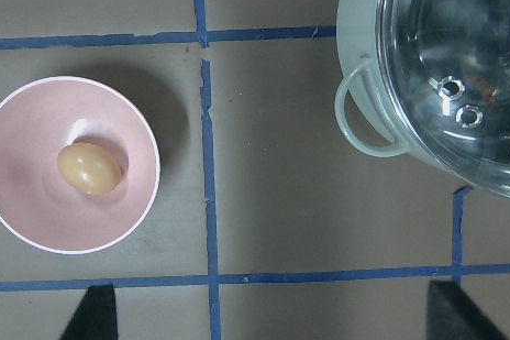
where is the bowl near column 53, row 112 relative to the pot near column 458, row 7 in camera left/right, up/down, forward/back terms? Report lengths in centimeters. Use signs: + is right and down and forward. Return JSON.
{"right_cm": -32.4, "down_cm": 7.5, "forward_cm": 10.5}

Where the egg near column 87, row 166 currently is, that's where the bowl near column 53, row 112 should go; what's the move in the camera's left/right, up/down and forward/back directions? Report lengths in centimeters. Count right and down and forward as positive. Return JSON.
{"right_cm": 3.6, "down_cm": 4.7, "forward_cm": -1.9}

